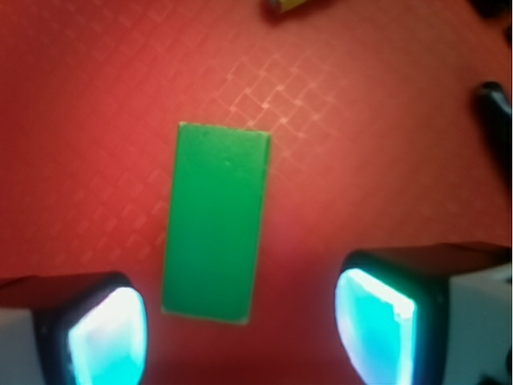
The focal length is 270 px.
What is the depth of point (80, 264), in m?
0.098
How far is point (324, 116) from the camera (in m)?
0.095
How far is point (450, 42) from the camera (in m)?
0.093
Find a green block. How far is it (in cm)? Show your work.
Pixel: (216, 223)
Endpoints: (203, 318), (225, 128)
Size in the image = √((225 - 203)² + (318 - 128)²) = 191 px
Physical size ≈ 6.1 cm
Distance = focal length × physical size / size in the image = 270 × 6.1 / 191 = 8.6 cm
